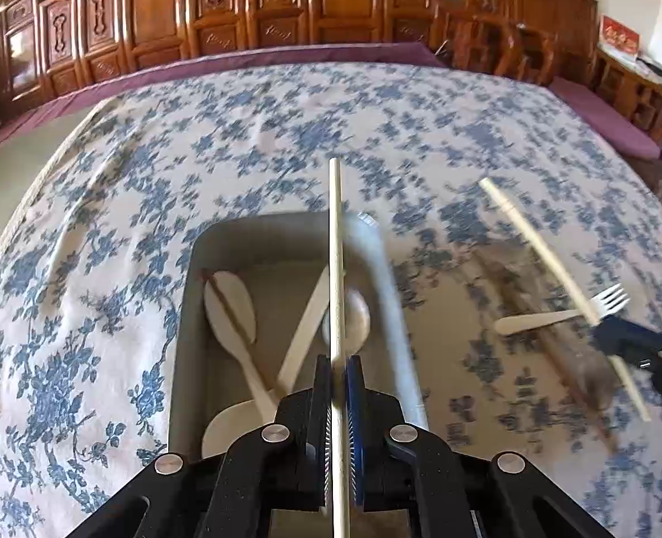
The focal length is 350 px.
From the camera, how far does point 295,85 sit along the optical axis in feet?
1.661

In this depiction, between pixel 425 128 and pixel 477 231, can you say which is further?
pixel 425 128

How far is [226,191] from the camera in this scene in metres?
0.330

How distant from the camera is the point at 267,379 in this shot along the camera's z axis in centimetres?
20.1

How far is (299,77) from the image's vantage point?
0.532 m

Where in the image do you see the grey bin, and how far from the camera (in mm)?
[183,347], 173 mm

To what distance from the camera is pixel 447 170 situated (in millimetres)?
359

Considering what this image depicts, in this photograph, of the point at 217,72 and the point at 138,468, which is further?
the point at 217,72

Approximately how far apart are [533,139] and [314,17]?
0.969 metres

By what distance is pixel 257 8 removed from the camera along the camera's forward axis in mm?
948

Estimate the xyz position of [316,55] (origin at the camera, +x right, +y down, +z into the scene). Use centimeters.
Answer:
(-4.7, -66.4, 92.6)

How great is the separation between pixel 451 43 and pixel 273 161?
964mm

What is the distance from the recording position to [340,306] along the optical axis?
14.0 centimetres

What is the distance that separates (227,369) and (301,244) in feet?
0.337

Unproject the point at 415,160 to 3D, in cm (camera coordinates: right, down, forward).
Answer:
(9.4, -12.3, 36.7)

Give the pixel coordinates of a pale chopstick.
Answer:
(336, 258)

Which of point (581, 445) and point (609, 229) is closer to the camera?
point (581, 445)

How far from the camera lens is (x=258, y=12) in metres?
0.958
